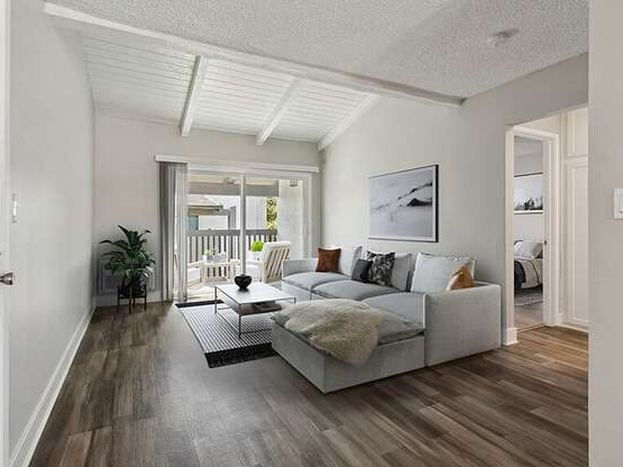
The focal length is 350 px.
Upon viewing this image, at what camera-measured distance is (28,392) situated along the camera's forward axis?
1.83m

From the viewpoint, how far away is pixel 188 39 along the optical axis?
2.76 metres

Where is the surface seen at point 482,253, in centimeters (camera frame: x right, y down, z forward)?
(175, 20, 360)

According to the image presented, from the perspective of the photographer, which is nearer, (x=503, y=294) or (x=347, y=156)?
(x=503, y=294)

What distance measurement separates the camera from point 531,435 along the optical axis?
1906mm

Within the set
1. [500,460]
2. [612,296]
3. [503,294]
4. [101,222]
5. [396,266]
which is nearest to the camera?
[612,296]

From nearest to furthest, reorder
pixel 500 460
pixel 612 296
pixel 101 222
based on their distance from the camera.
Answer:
pixel 612 296 → pixel 500 460 → pixel 101 222

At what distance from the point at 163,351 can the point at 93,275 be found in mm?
2325

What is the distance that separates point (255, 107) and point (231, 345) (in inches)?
135

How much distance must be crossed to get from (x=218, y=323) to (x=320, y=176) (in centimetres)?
350

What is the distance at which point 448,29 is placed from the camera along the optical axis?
102 inches

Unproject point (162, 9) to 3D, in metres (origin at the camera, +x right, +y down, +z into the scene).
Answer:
(-1.01, -1.52, 2.40)

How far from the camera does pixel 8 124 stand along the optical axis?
1426 mm

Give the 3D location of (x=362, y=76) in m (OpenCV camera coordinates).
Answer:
(0.49, -1.53, 3.43)

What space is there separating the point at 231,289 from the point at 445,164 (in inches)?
113

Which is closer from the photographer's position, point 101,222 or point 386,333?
point 386,333

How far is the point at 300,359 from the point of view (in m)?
2.67

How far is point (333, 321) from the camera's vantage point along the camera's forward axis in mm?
2577

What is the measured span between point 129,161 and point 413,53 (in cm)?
416

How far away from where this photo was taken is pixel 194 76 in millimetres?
4145

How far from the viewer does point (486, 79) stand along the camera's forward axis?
3354mm

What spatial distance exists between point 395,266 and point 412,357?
1514 mm
